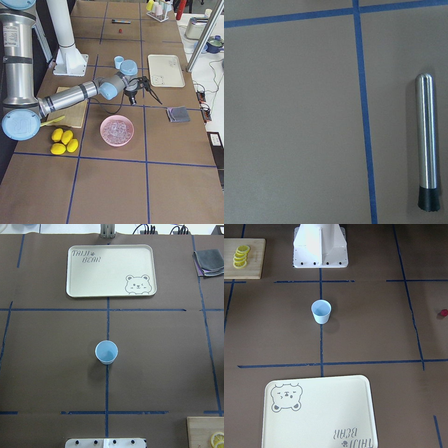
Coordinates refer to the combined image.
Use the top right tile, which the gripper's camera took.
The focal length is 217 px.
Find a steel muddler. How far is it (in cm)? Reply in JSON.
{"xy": [426, 140], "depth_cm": 32.6}
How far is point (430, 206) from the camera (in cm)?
33.1
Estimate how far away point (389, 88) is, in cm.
33.8
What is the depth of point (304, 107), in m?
0.342
